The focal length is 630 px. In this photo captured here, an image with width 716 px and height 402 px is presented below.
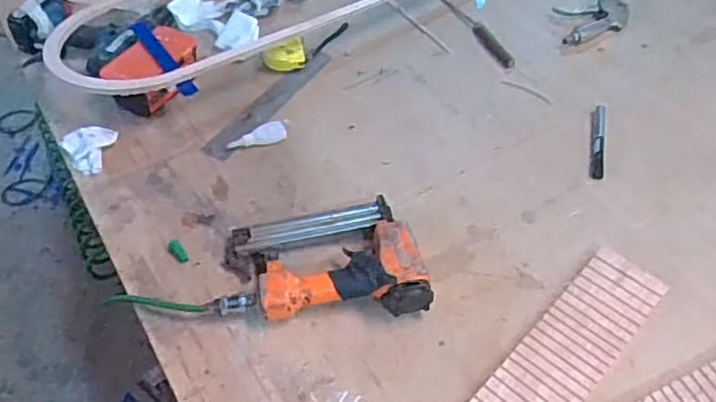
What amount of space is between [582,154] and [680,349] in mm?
297

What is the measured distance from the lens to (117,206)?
0.850 meters

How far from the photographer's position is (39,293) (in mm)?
1646

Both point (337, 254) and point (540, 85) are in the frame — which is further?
point (540, 85)

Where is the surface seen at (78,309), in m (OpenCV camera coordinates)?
(-0.706, 0.275, 1.605)

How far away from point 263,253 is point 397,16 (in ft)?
1.778

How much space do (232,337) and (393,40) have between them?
0.583m

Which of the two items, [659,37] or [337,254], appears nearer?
[337,254]

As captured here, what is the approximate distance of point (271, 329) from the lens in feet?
2.421

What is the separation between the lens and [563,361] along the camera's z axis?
0.704m

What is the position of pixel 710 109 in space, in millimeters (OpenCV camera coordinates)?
(524, -136, 941)

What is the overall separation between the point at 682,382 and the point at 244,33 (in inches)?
31.67

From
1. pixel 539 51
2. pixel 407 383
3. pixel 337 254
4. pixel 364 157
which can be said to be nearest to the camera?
pixel 407 383

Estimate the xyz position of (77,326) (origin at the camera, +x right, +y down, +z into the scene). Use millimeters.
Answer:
(-696, 313, 1575)

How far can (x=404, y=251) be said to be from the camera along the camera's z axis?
29.18 inches

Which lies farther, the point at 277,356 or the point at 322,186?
the point at 322,186

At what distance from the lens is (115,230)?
2.700 ft

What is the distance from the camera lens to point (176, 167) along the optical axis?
2.947 ft

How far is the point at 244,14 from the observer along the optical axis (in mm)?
1071

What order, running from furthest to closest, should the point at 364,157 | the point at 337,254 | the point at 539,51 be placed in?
the point at 539,51, the point at 364,157, the point at 337,254

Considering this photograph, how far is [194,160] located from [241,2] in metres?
0.349

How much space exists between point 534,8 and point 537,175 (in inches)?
15.66

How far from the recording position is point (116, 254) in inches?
31.65
